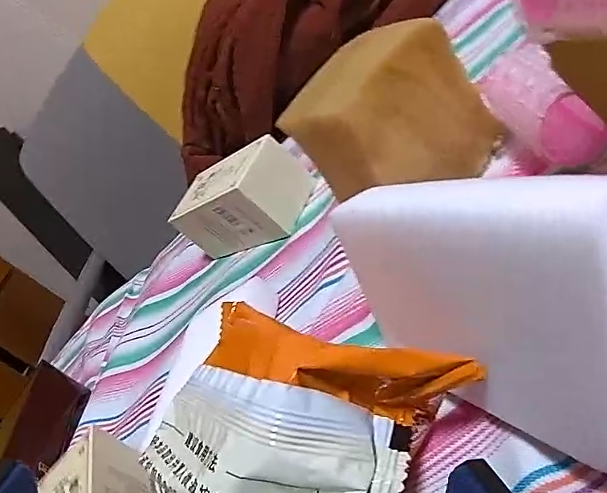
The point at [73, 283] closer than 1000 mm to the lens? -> No
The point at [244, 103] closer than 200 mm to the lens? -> No
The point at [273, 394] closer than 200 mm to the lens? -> Yes
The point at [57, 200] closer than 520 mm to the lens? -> No
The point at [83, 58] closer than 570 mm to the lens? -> No
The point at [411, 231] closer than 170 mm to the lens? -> Yes
